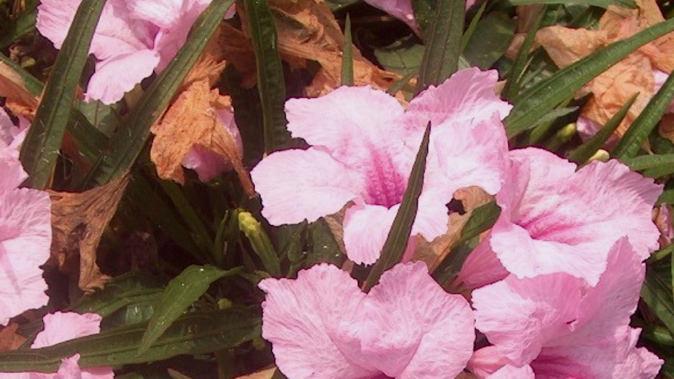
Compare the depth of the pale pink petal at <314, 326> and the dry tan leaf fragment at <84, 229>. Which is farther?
the dry tan leaf fragment

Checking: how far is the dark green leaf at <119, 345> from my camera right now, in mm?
268 mm

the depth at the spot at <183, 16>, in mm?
282 mm

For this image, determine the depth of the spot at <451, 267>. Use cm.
27.1 cm

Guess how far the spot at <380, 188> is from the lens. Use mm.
255 mm

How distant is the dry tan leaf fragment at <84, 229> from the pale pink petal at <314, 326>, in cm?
6.3 cm

